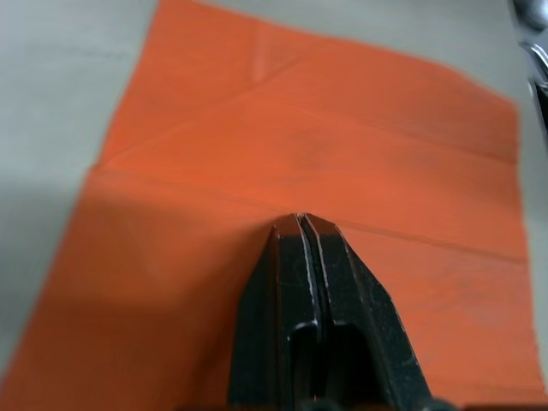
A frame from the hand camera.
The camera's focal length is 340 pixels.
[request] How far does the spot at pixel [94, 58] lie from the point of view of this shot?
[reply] 11.2 centimetres
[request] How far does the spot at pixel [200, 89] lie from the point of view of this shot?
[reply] 11.3 centimetres
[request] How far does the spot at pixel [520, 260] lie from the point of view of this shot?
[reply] 10.6 centimetres
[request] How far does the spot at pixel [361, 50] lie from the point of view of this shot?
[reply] 13.1 centimetres
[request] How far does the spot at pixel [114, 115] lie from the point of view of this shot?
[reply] 10.6 centimetres
